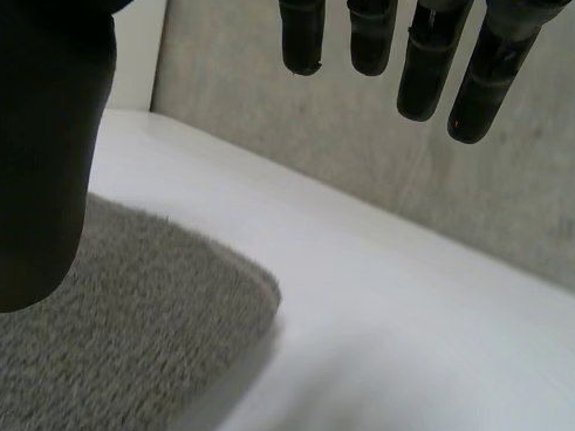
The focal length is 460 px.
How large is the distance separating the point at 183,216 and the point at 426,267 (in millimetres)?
280

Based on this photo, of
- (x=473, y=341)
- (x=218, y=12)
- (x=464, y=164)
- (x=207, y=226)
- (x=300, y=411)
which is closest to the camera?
(x=300, y=411)

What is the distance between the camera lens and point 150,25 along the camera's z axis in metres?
0.90

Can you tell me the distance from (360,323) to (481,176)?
34.9 cm

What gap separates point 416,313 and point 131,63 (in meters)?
0.74

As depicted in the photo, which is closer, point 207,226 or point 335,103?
point 207,226

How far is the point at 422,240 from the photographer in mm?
615

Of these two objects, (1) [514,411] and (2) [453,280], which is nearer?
(1) [514,411]

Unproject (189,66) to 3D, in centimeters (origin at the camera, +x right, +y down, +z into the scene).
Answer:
(-19.1, -28.9, 90.3)

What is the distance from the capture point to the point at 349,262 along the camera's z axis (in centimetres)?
48.6

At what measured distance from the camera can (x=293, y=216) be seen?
1.914ft

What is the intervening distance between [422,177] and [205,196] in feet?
1.02

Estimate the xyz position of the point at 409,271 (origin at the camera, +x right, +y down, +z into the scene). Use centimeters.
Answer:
(13.3, 6.1, 50.5)

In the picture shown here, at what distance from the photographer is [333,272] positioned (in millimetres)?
454

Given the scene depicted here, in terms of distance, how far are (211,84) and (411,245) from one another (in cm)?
50.3

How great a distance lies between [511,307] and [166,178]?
0.43m

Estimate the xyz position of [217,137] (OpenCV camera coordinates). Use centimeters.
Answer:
(-13.3, -14.7, 88.1)

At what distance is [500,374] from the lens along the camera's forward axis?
347mm

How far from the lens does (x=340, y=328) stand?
356mm

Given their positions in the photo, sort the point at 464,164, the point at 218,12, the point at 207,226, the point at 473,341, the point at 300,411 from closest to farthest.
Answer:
the point at 300,411
the point at 473,341
the point at 207,226
the point at 464,164
the point at 218,12

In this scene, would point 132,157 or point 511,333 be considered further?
point 132,157

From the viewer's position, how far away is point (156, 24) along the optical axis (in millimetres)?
906

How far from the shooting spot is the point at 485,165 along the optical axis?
61.6 centimetres
